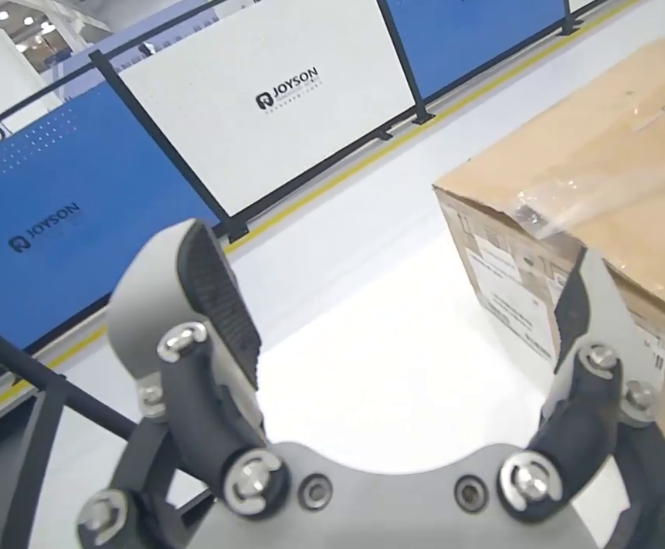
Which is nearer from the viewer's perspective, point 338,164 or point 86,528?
point 86,528

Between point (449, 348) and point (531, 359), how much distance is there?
0.274 ft

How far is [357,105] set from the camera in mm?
2389

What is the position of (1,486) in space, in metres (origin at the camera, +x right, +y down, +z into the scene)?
(-0.337, 0.215, 0.422)

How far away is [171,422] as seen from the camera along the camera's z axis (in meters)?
0.075

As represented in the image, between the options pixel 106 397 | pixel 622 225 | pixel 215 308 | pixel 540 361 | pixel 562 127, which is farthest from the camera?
pixel 106 397

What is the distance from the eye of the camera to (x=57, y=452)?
68.93 inches

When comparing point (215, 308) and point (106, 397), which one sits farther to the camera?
point (106, 397)

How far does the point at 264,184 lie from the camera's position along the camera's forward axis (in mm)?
2444

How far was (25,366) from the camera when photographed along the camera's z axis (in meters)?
0.493

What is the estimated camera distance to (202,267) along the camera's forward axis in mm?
97

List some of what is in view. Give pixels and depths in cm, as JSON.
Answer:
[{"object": "box", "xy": [664, 198], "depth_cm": 17.6}]

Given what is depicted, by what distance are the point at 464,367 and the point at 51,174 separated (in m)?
2.379

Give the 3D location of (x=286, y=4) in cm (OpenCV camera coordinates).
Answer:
(-28.2, -153.2, 197.8)

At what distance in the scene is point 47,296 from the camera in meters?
2.334

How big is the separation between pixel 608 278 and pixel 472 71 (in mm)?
2978

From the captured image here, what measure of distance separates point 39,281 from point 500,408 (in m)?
2.654

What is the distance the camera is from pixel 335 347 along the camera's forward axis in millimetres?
470
